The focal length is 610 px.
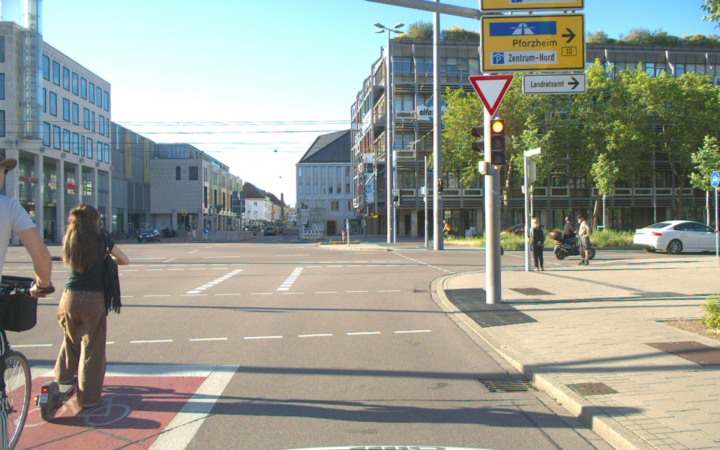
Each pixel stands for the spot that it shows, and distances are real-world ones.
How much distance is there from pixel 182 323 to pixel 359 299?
386cm

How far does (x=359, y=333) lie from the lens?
8.29 meters

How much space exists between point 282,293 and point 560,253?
1509cm

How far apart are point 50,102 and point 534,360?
7296 cm

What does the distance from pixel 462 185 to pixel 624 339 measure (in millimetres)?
66797

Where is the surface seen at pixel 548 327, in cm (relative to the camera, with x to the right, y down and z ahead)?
(256, 142, 849)

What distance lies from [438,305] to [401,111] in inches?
2198

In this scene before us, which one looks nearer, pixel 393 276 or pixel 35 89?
pixel 393 276

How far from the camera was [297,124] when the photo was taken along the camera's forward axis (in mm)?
34128

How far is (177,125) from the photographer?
33352 millimetres

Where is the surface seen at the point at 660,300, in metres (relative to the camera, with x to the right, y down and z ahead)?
(5.20, 1.34, 10.66)

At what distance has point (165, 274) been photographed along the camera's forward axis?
17.6 m

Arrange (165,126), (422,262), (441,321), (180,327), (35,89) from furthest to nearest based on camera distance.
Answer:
(35,89)
(165,126)
(422,262)
(441,321)
(180,327)

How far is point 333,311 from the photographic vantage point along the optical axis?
10339mm

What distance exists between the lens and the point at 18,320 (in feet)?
11.5

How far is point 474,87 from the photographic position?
446 inches

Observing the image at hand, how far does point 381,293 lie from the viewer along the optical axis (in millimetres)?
12914

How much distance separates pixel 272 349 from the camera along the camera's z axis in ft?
24.3

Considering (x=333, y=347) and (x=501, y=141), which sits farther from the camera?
(x=501, y=141)

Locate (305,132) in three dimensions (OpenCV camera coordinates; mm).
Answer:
(-3720, -5217, 37138)

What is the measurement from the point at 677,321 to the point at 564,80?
454cm

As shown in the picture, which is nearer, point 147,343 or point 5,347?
point 5,347

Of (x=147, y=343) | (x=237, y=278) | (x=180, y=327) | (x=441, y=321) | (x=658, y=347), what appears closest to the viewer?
(x=658, y=347)
